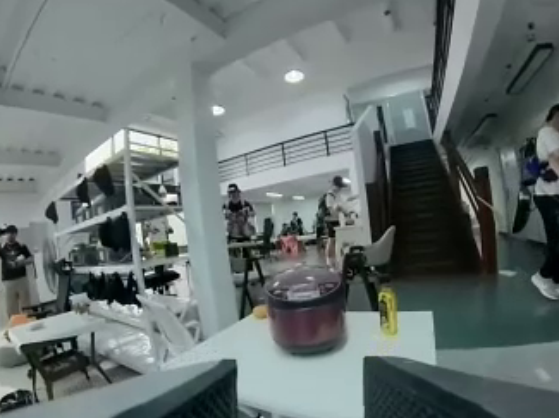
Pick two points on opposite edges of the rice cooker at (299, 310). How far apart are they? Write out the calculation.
Physical span ≈ 21.9 cm
Edges: (267, 310), (344, 310)
Apparent span = 344 − 267 = 77 px
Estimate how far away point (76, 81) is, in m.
1.89
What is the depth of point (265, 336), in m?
0.92
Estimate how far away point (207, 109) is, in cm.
198.8
